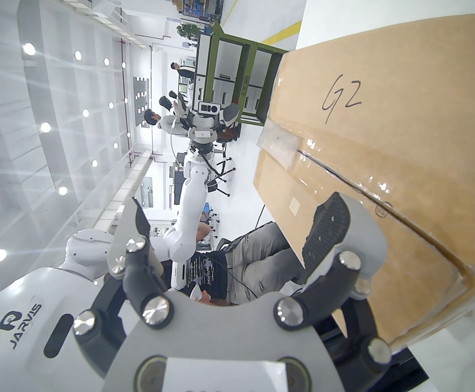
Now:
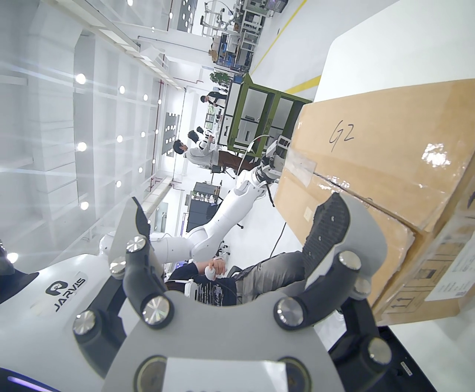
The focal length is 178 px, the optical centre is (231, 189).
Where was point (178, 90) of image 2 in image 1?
[143, 49]
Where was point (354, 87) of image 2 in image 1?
[346, 29]
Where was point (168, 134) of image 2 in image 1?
[139, 102]
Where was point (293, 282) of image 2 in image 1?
[280, 250]
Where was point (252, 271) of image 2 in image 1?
[240, 242]
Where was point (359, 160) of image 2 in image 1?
[368, 139]
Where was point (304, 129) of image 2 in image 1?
[285, 90]
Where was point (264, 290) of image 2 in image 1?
[253, 259]
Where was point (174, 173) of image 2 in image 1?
[153, 145]
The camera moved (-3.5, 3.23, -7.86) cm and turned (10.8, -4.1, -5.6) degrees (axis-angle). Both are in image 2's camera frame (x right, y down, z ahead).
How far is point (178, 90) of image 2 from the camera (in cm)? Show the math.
Same point in image 1: (143, 49)
Lens distortion: too large to triangulate
Depth ≈ 625.7 cm
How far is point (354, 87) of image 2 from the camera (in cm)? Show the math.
Same point in image 1: (346, 29)
Lens distortion: too large to triangulate
Depth ≈ 45.1 cm
